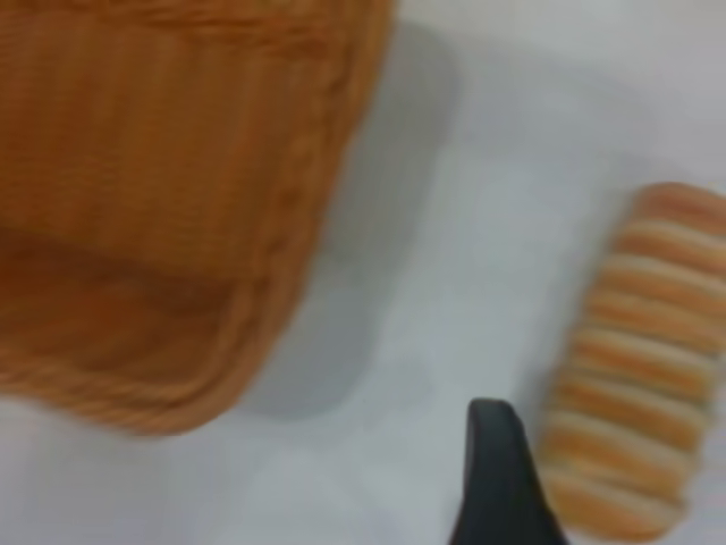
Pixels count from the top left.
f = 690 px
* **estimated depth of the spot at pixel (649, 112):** 31.7cm
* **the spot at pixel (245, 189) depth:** 33.5cm
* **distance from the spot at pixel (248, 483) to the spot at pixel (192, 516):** 3.0cm
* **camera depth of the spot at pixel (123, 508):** 31.9cm
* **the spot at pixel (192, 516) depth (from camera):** 31.3cm
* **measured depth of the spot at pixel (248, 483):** 31.2cm
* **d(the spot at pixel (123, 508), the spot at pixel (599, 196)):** 25.9cm
